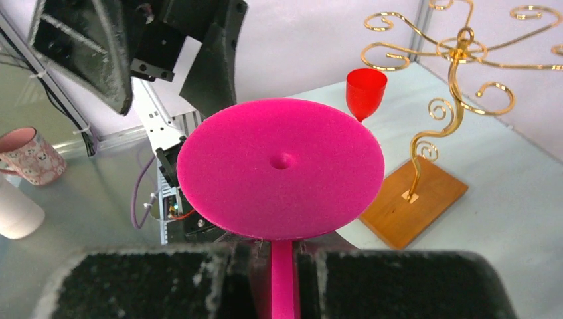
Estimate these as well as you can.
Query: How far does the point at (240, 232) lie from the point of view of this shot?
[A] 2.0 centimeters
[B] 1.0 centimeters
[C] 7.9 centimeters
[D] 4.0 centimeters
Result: [C] 7.9 centimeters
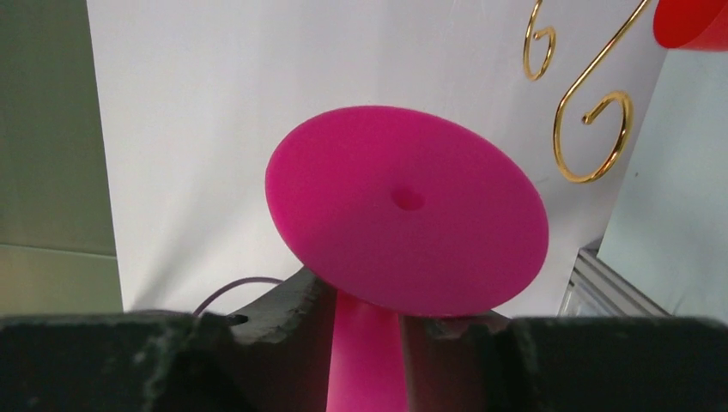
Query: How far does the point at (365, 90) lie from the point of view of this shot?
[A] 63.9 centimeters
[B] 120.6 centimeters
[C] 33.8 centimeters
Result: [A] 63.9 centimeters
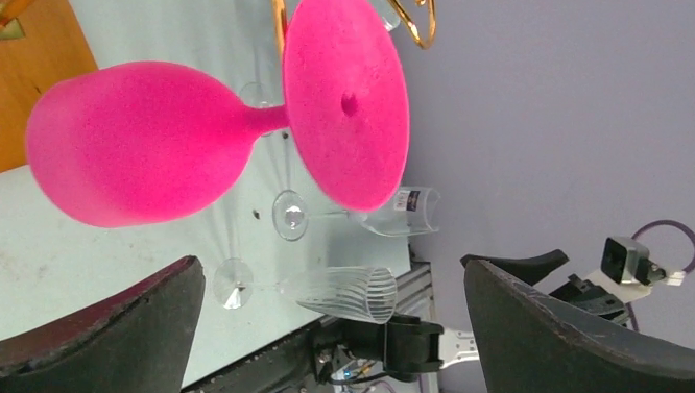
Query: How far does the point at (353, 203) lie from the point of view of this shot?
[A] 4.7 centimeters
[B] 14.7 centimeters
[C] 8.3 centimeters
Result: [B] 14.7 centimeters
